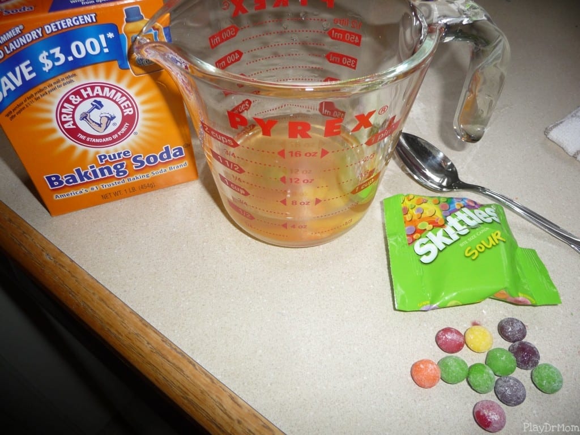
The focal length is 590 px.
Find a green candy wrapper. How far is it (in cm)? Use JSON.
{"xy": [458, 255], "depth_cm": 28.6}
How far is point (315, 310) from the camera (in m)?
0.28
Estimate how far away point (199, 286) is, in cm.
29.2
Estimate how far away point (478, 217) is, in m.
0.30
